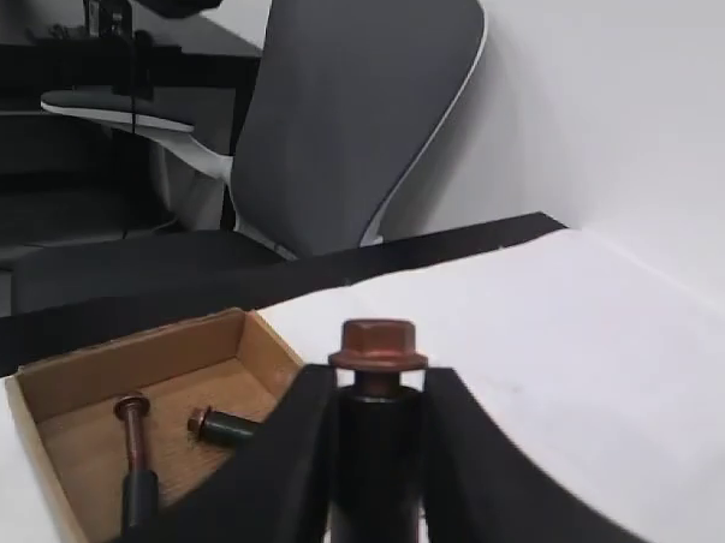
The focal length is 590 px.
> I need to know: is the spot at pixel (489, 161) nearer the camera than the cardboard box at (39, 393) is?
No.
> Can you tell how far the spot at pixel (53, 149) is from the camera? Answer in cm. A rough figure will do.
Approx. 217 cm.
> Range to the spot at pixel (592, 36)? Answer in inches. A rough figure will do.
Approx. 28 in.
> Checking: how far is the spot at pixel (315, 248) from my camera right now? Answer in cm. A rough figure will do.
Approx. 97 cm.
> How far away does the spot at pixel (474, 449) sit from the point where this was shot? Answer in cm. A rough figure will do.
Approx. 9 cm.
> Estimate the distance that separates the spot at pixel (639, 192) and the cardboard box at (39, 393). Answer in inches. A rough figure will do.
Approx. 26 in.
